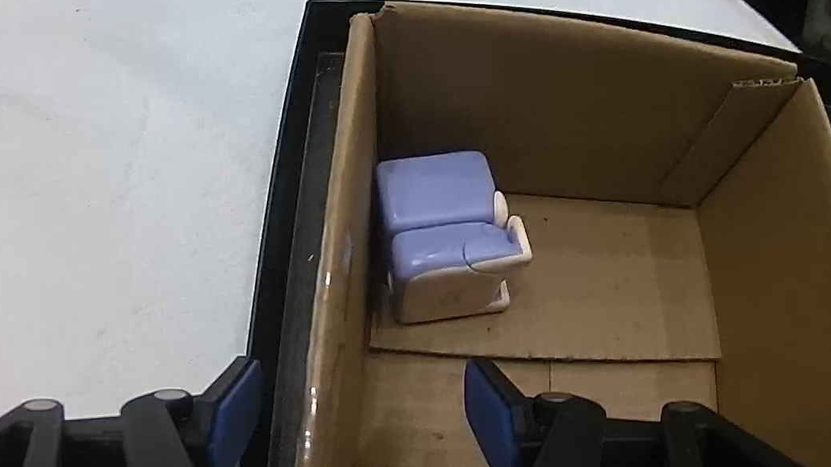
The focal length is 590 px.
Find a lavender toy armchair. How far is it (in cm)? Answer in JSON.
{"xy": [452, 238], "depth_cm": 17.9}
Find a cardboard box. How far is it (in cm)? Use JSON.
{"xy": [673, 177], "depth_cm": 20.9}
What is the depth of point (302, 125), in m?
0.245
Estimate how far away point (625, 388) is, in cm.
19.6
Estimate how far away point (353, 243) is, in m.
0.145
